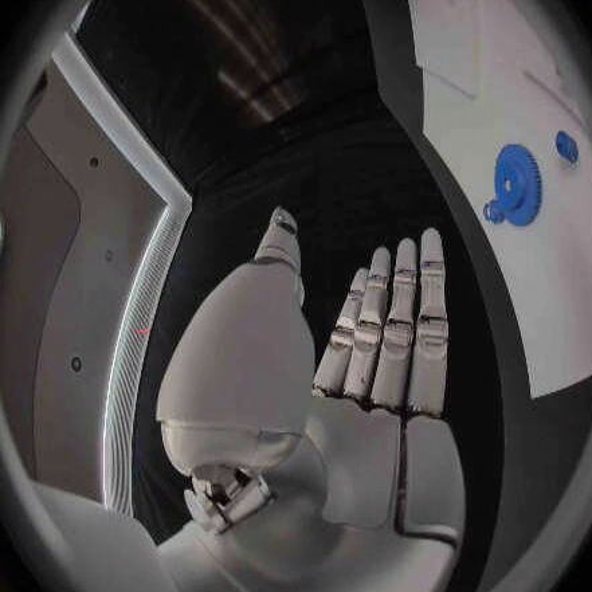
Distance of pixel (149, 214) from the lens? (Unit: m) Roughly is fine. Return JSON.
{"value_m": 1.2}
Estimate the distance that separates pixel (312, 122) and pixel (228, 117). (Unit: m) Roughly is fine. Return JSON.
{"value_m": 0.6}
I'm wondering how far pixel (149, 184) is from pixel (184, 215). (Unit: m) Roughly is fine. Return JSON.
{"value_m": 0.4}
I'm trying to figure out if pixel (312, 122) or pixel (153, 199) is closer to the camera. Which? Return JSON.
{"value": "pixel (312, 122)"}
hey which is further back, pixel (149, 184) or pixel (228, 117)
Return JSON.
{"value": "pixel (149, 184)"}
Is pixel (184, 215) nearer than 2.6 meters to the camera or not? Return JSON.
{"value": true}
